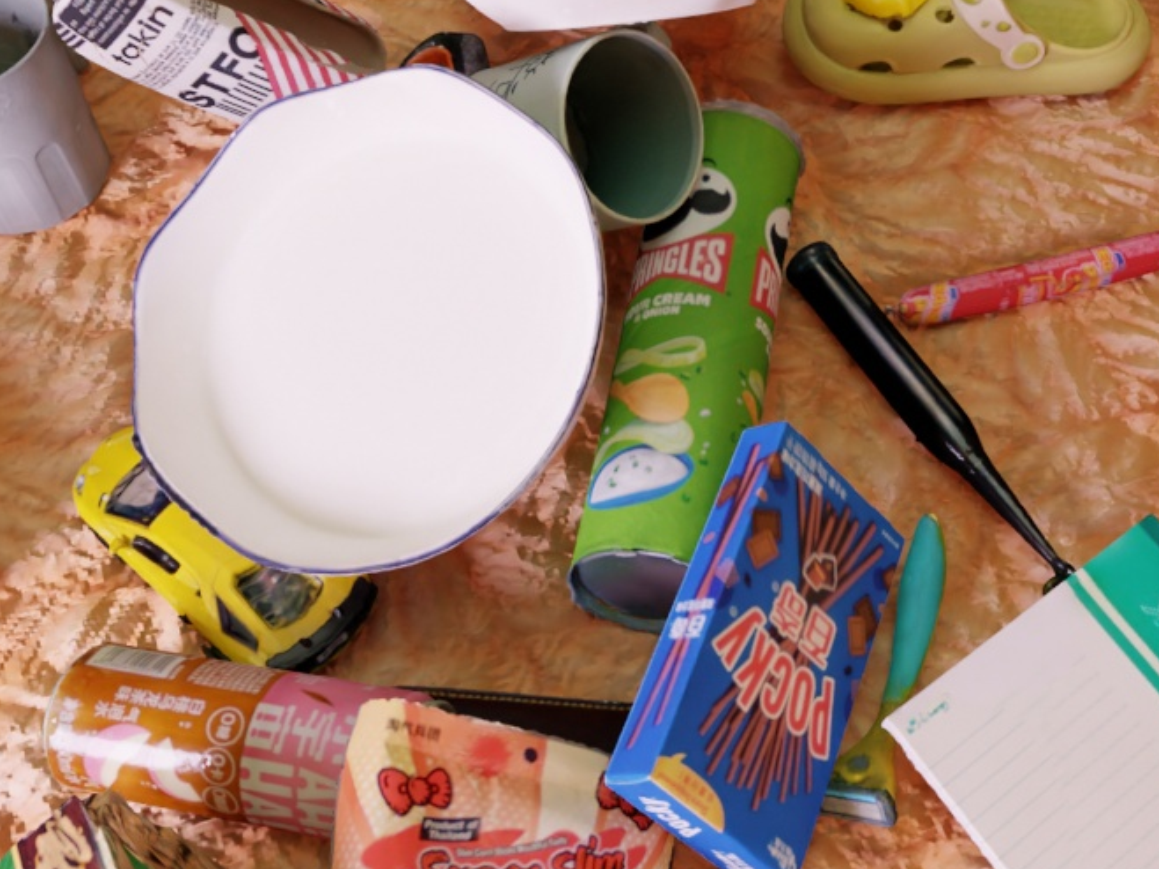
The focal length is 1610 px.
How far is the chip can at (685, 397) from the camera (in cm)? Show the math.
Edge pixels: (749, 102), (637, 630)
True size across the view ≈ 23.6 cm
Size in the image = √((749 − 637)² + (630 − 102)²) = 540 px
Depth = focal length × true size / size in the image = 1610 × 23.6 / 540 = 70.4 cm
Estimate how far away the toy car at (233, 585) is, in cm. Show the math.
Edge pixels: (73, 479), (343, 646)
True size across the view ≈ 13.2 cm
Size in the image = √((343 − 73)² + (646 − 479)²) = 317 px
Depth = focal length × true size / size in the image = 1610 × 13.2 / 317 = 67.0 cm
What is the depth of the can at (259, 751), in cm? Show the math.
Edge pixels: (45, 751), (427, 697)
True size across the view ≈ 14.5 cm
Size in the image = √((427 − 45)² + (751 − 697)²) = 386 px
Depth = focal length × true size / size in the image = 1610 × 14.5 / 386 = 60.5 cm
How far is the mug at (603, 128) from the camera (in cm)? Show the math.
Edge pixels: (525, 57), (666, 219)
True size across the view ≈ 9.6 cm
Size in the image = √((666 − 525)² + (219 − 57)²) = 215 px
Depth = focal length × true size / size in the image = 1610 × 9.6 / 215 = 71.9 cm
